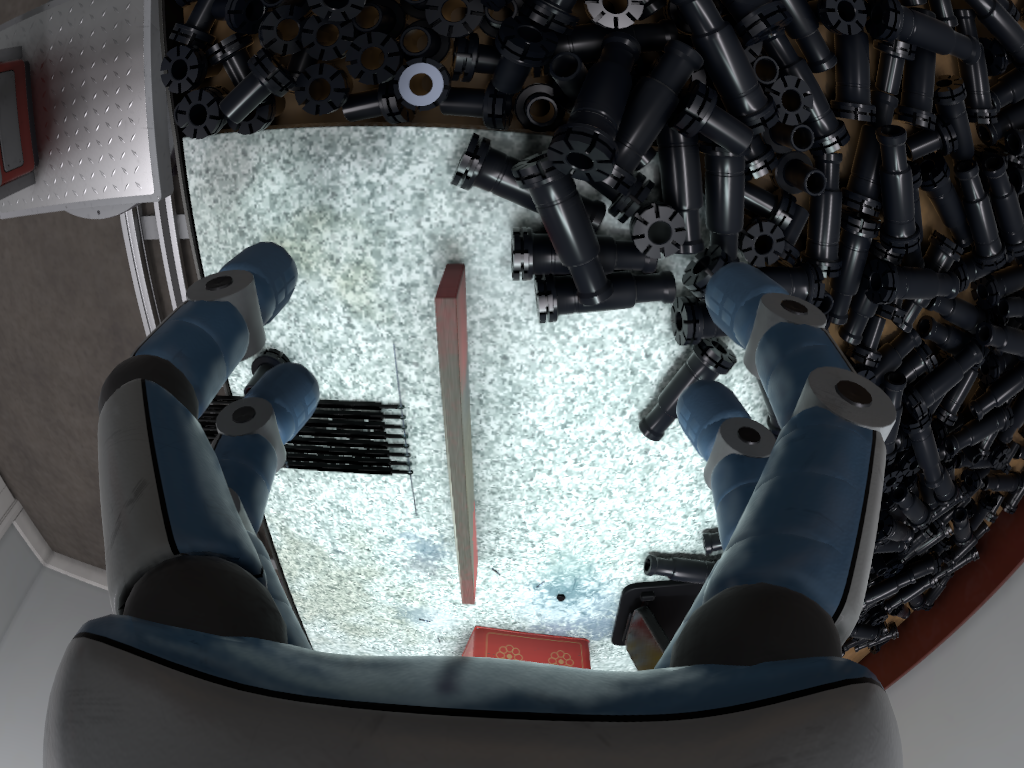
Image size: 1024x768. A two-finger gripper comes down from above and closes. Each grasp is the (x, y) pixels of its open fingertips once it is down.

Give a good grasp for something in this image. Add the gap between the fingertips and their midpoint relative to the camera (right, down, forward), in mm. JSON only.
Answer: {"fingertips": [[436, 455], [488, 456]], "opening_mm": 32, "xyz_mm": [-30, 44, 309]}

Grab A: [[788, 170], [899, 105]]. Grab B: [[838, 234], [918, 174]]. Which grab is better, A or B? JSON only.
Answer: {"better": "B", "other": "off_balance"}

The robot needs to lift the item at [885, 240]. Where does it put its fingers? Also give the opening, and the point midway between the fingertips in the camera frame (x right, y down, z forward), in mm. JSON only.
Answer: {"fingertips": [[833, 257], [929, 182]], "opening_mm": 79, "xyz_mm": [202, -90, 220]}

